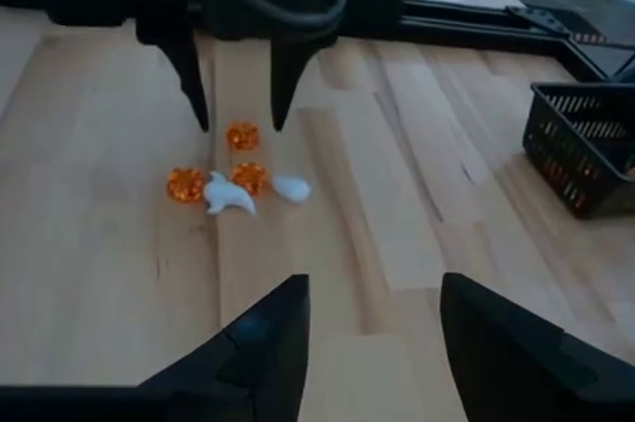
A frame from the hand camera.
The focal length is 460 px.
How far in the gripper's pointing direction does the small white ghost trinket at 292,189 lie beyond the fingertips?
A. 19.0 cm B. 39.2 cm
-> A
With respect to the gripper, is the small white ghost trinket at 292,189 located on the left or on the right?
A. right B. left
-> B
